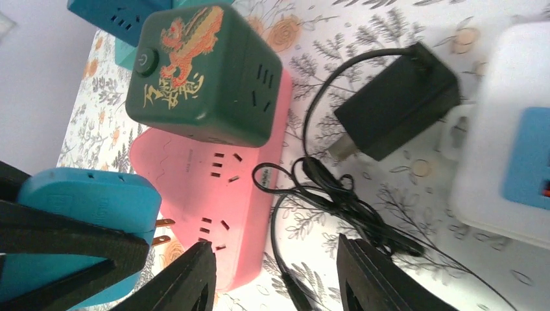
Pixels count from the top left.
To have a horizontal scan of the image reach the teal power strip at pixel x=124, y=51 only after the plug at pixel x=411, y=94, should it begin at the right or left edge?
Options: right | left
right
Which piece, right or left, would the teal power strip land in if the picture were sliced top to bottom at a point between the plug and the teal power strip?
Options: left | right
left
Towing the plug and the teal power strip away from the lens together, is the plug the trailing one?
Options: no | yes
yes
